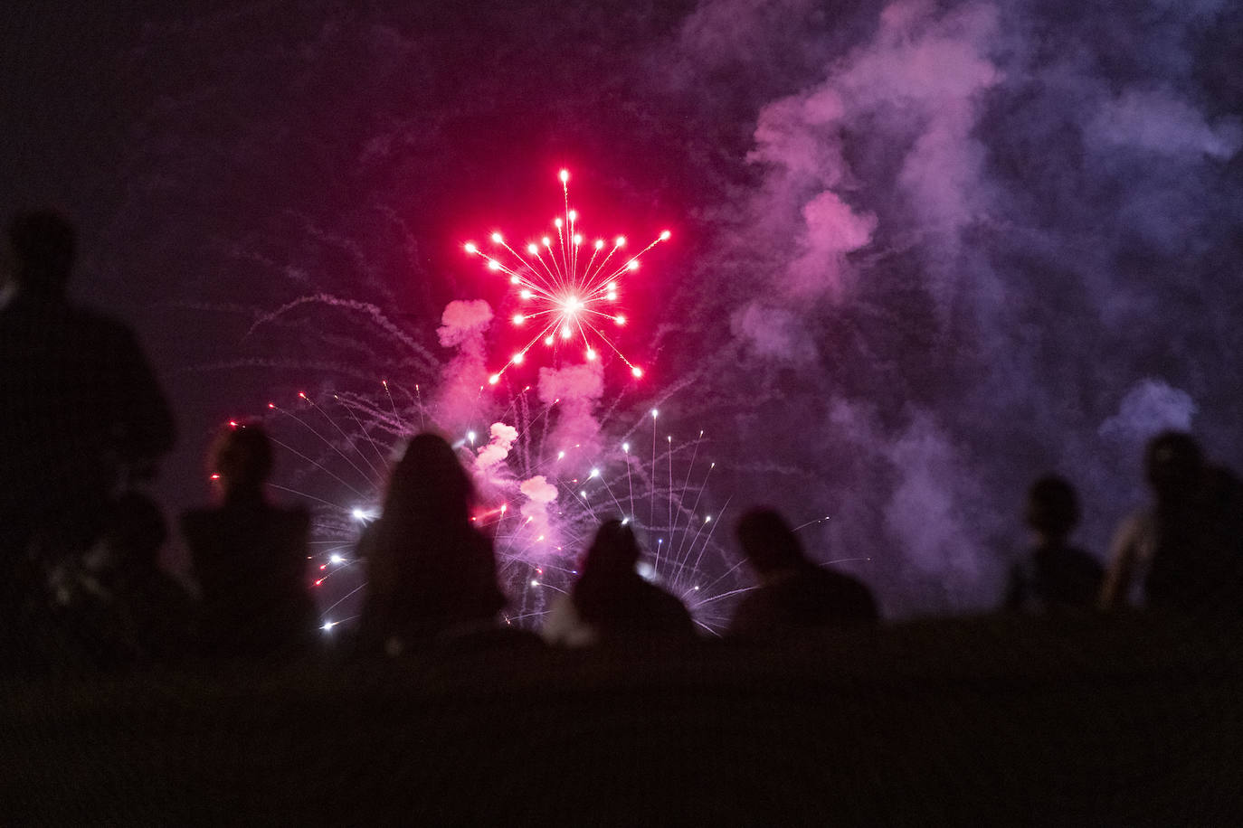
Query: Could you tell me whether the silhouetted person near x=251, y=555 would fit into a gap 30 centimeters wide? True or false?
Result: False.
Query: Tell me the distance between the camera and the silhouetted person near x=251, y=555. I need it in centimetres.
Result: About 290 centimeters.
